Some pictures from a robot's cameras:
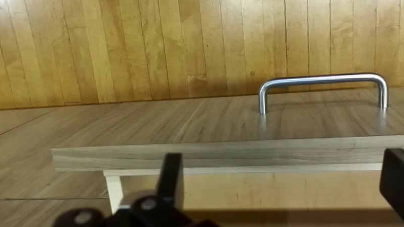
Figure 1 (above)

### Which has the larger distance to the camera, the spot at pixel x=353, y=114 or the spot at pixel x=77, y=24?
spot at pixel x=77, y=24

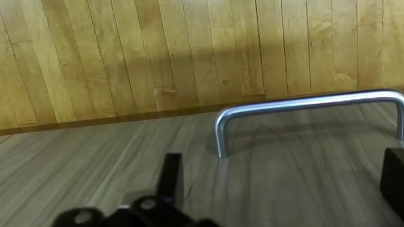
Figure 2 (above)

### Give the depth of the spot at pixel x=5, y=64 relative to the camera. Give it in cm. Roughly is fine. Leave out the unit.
99

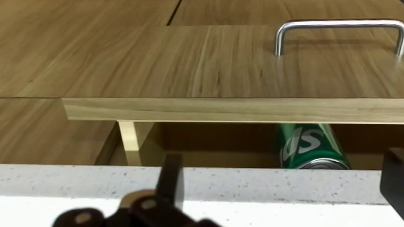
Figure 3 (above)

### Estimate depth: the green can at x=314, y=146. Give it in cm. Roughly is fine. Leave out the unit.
37

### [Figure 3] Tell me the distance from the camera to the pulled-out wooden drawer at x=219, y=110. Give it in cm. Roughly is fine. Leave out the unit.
28

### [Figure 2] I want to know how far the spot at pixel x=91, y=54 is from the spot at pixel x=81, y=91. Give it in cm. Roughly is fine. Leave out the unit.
11

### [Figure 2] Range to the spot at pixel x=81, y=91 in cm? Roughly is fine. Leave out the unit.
100

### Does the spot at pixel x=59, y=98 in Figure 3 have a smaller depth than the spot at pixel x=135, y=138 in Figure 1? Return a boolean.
false

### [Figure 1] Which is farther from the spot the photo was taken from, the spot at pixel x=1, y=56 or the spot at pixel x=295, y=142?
spot at pixel x=1, y=56

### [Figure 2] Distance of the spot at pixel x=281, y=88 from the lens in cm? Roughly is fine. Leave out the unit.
95

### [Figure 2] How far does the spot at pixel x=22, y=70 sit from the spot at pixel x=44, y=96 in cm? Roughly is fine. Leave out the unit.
8

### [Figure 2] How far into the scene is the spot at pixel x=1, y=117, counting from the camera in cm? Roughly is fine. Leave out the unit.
104

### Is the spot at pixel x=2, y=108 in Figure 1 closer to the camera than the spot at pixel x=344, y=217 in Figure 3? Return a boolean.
false

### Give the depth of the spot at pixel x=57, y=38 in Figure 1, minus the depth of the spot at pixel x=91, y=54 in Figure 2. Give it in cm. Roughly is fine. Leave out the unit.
16

